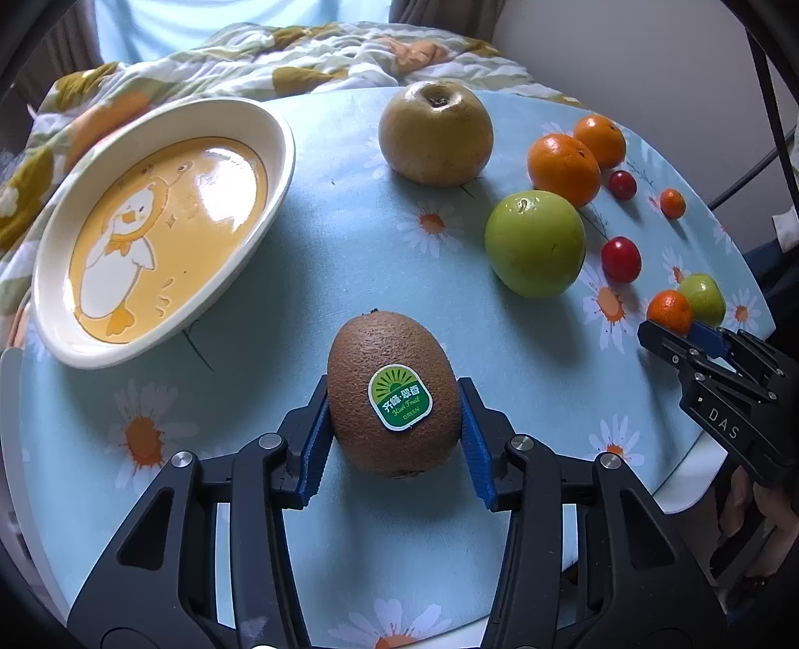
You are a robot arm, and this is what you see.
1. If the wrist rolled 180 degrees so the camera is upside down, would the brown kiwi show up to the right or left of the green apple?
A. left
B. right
B
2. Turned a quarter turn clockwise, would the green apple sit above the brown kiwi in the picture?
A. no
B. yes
A
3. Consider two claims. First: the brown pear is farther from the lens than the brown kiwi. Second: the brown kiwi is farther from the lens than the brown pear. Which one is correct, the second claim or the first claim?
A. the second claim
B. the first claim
B
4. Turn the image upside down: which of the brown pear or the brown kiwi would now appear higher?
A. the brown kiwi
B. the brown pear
A
